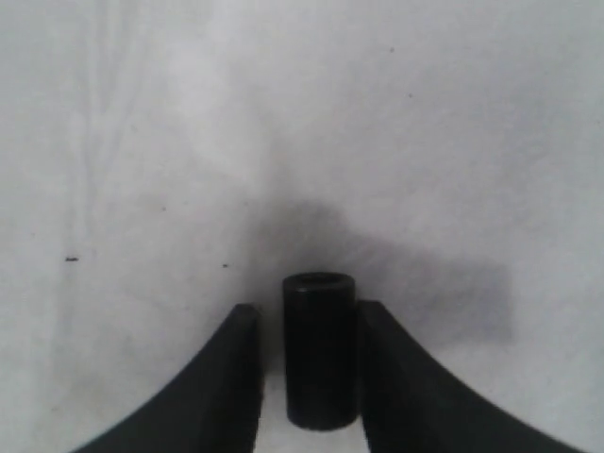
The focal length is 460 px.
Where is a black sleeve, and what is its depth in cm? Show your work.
Location: (320, 362)
Opposite edges: (319, 272), (322, 430)
Size in the image = sqrt((322 - 319)^2 + (430 - 272)^2) = 158 px
Real size ≈ 3.7 cm
Depth = focal length * real size / size in the image = 460 * 3.7 / 158 = 10.8 cm
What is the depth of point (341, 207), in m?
0.124
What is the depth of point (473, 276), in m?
0.128
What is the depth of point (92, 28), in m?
0.118
